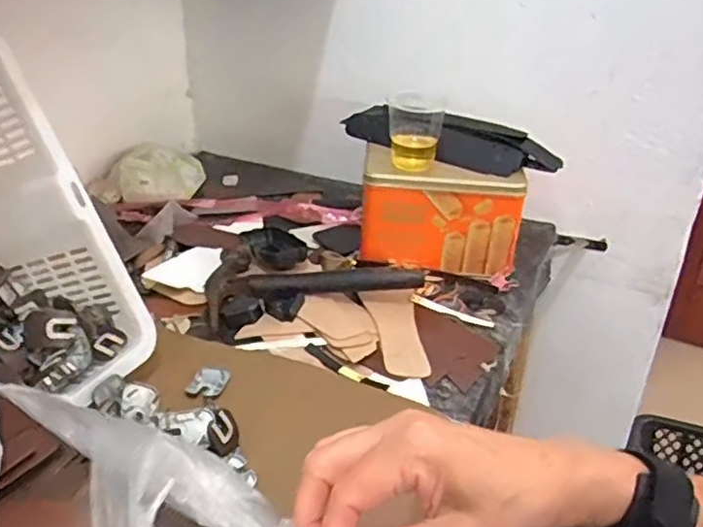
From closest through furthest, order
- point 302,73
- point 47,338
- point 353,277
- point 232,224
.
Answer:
1. point 47,338
2. point 353,277
3. point 232,224
4. point 302,73

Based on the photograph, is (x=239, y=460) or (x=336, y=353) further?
(x=336, y=353)

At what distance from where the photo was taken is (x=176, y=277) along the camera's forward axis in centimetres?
73.7

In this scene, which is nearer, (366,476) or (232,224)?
(366,476)

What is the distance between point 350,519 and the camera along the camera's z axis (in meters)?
0.30

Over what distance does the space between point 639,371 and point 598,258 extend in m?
0.21

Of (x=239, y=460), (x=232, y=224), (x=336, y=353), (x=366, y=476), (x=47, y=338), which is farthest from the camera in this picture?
(x=232, y=224)

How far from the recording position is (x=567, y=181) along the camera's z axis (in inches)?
34.78

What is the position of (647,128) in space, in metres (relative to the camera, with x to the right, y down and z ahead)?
(0.379, -0.173, 0.803)

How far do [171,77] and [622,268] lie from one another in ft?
2.47

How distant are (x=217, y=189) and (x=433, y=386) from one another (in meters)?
0.54

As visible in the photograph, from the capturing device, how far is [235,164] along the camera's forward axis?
1.11 meters

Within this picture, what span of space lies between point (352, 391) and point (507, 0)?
21.94 inches

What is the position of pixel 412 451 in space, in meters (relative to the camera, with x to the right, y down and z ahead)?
(0.028, 0.086, 0.293)

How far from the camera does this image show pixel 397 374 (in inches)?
23.99

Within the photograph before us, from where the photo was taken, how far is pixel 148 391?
1.725 feet

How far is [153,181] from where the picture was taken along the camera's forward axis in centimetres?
91.4

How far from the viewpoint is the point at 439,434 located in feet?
0.99

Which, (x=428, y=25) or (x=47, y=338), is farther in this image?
(x=428, y=25)

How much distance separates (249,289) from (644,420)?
2.629 feet

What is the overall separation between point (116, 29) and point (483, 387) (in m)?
0.74

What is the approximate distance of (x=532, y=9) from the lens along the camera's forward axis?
82.8 centimetres

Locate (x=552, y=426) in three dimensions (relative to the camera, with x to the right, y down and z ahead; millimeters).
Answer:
(348, 282, 1094)
